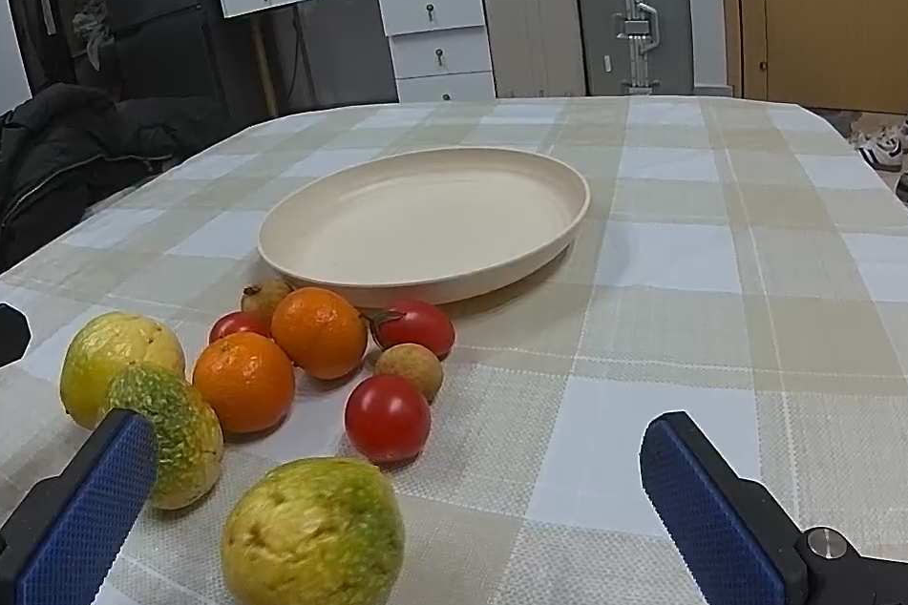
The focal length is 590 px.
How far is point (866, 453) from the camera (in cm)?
14.6
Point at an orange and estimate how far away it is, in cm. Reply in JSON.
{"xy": [242, 373], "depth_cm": 20.8}
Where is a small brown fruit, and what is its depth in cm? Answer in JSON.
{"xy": [407, 361], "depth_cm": 21.6}
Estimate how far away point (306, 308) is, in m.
0.233
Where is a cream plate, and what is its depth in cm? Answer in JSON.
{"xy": [444, 222], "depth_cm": 36.4}
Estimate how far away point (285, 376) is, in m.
0.219
